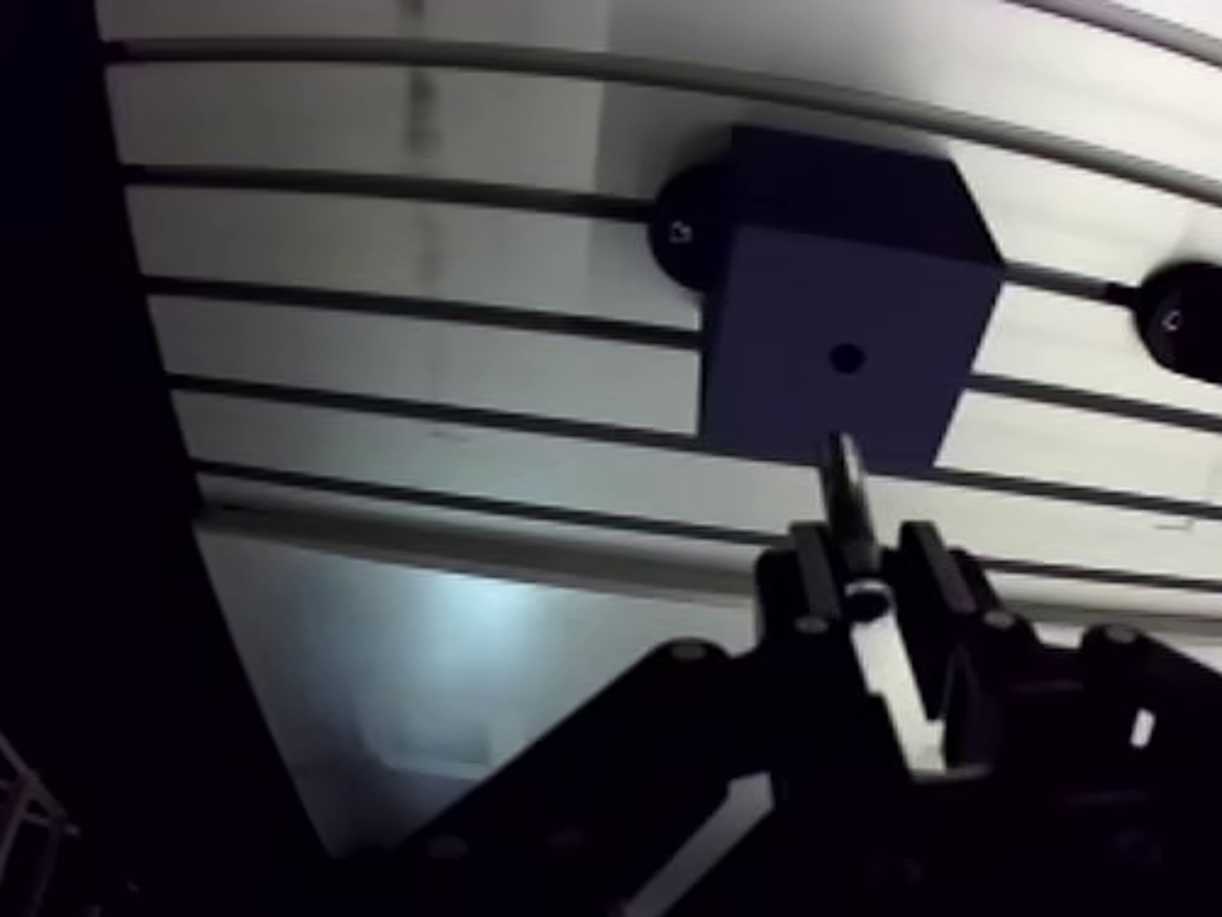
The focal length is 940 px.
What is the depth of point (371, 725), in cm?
51.5
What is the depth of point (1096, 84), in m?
0.265
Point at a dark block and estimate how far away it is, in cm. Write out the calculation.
Position in the image: (854, 293)
Edge pixels: (712, 287), (985, 325)
Size in pixels = sqrt((985 - 712)^2 + (325 - 287)^2) = 276 px
Real size ≈ 7.6 cm
Depth = focal length * real size / size in pixels = 940 * 7.6 / 276 = 25.9 cm
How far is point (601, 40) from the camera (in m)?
0.265
